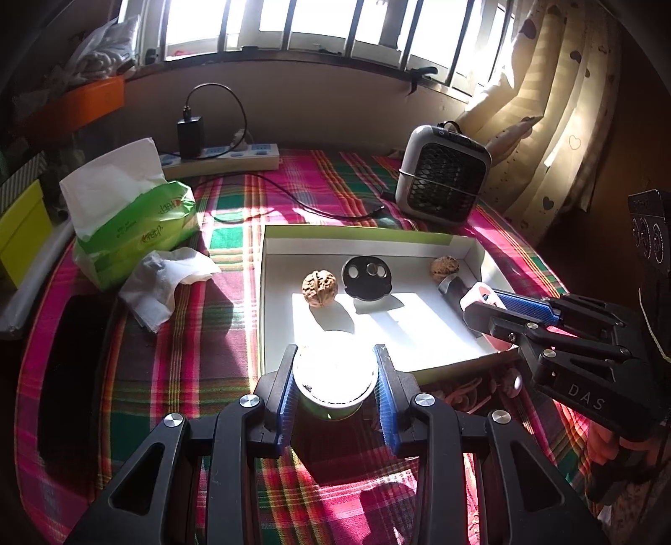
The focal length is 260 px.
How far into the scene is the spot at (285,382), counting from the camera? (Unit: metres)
0.090 m.
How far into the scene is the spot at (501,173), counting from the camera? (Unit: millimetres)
633 mm.
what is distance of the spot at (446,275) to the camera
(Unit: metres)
0.245 m.
